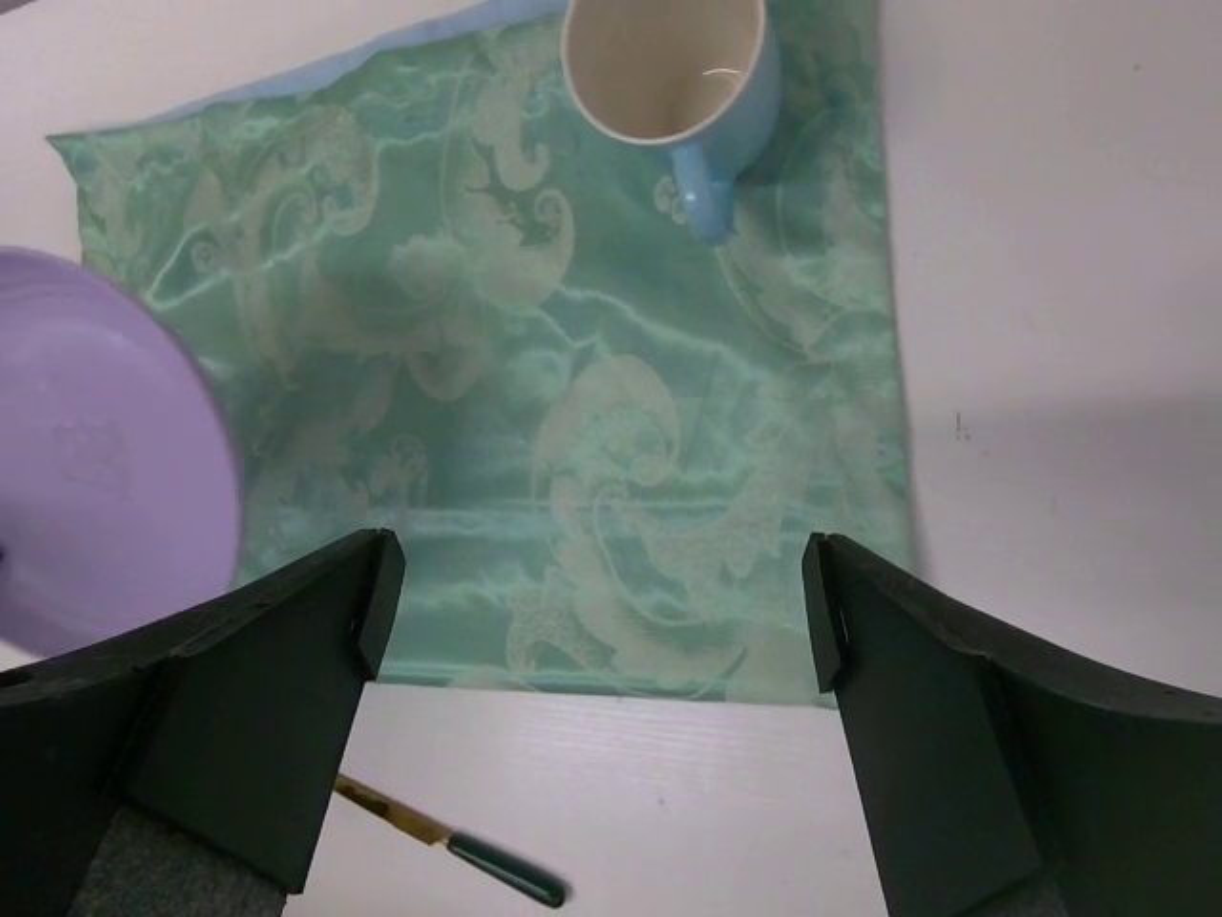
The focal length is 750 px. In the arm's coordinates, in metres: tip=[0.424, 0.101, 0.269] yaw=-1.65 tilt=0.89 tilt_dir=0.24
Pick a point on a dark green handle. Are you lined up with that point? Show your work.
Dark green handle: pixel (537, 883)
Going straight down, the gripper lands at: (793, 474)
Error right in the picture ≈ -0.149 m
Error up in the picture ≈ -0.249 m
Picture right, in the arm's axes = (cos(yaw), sin(yaw)) = (cos(-1.65), sin(-1.65)) = (-0.079, -0.997)
Picture up, in the arm's axes = (-sin(yaw), cos(yaw)) = (0.997, -0.079)
Move = error right × picture right + error up × picture up = -0.149 × (-0.079, -0.997) + (-0.249) × (0.997, -0.079) = (-0.236, 0.168) m
Target = tip + move = (0.424, 0.101) + (-0.236, 0.168) = (0.188, 0.269) m
Length of the move = √((-0.236)² + 0.168²) = 0.290 m
Lined up (within 0.02 m)? 0.290 ≥ 0.02, so no
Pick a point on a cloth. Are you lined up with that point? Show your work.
Cloth: pixel (455, 316)
Going straight down, the gripper lands at: (793, 474)
Error right in the picture ≈ -0.194 m
Error up in the picture ≈ 0.087 m
Picture right, in the arm's axes = (cos(yaw), sin(yaw)) = (cos(-1.65), sin(-1.65)) = (-0.079, -0.997)
Picture up, in the arm's axes = (-sin(yaw), cos(yaw)) = (0.997, -0.079)
Move = error right × picture right + error up × picture up = -0.194 × (-0.079, -0.997) + 0.087 × (0.997, -0.079) = (0.102, 0.187) m
Target = tip + move = (0.424, 0.101) + (0.102, 0.187) = (0.526, 0.288) m
Length of the move = √(0.102² + 0.187²) = 0.213 m
Lined up (within 0.02 m)? 0.213 ≥ 0.02, so no
